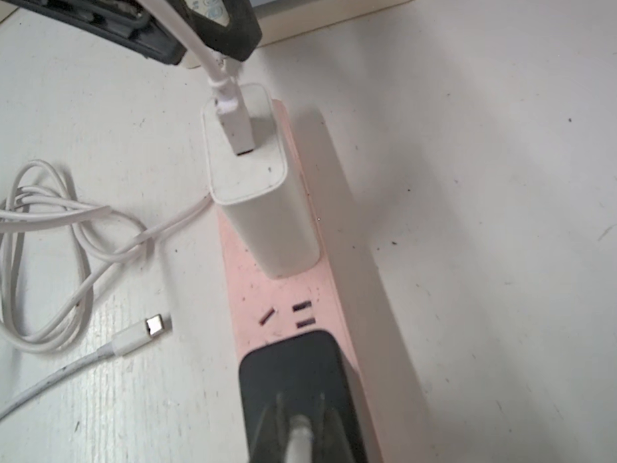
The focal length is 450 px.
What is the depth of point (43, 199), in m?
0.264
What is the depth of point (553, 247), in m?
0.195
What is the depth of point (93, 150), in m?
0.281
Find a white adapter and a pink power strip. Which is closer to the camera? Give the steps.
White adapter: at (255, 182), depth ≈ 13.7 cm
Pink power strip: at (263, 299), depth ≈ 18.0 cm
Comparison: 13.7 < 18.0
Closer to the camera: white adapter
